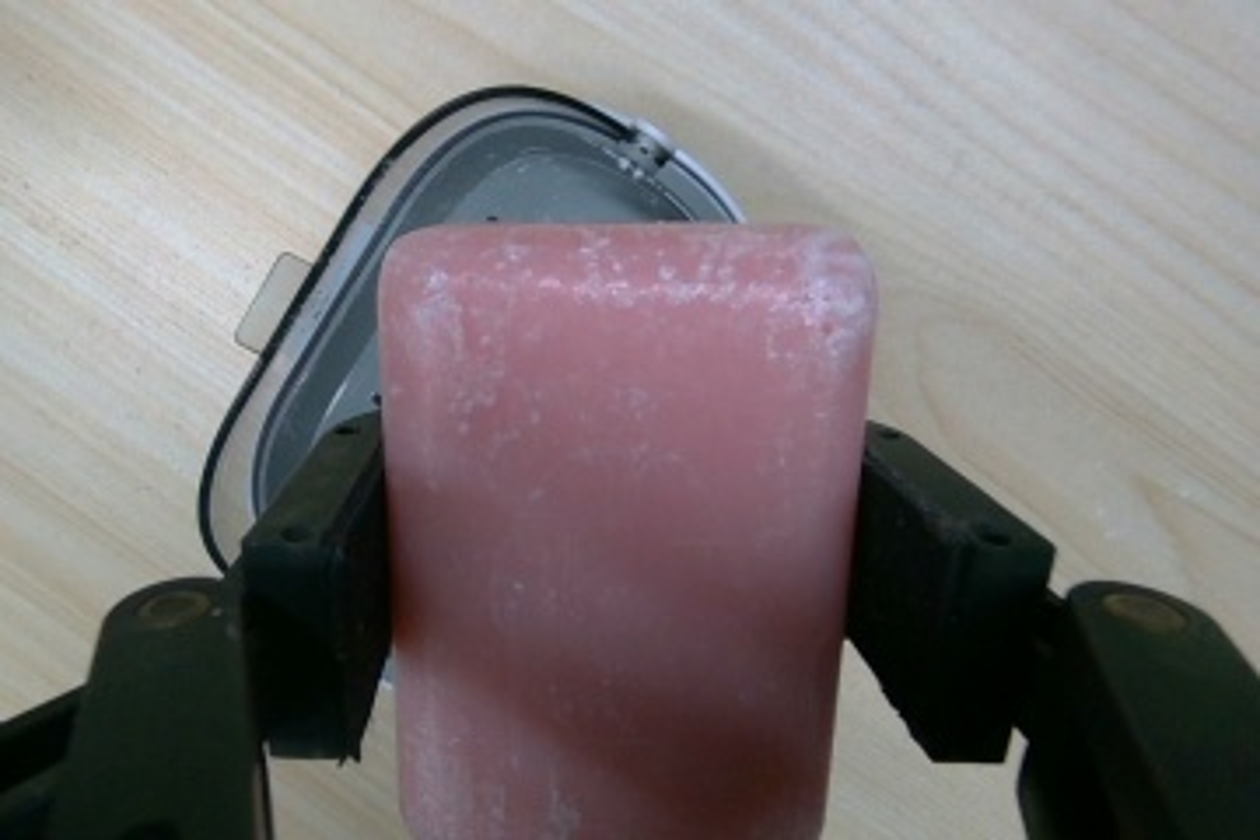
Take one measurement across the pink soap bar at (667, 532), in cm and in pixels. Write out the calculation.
Actual size ~ 4.7 cm
Edges: (393, 532), (848, 532)
Size in the image = 848 - 393 = 455 px
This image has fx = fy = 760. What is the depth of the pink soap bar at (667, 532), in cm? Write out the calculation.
Distance from the camera = focal length * actual size / size in the image = 760 * 4.7 / 455 = 7.9 cm
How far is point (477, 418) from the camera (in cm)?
7.4
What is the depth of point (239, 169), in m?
0.201
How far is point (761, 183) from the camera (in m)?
0.189
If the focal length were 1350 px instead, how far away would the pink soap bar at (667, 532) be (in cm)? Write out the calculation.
Distance from the camera = focal length * actual size / size in the image = 1350 * 4.7 / 455 = 13.9 cm
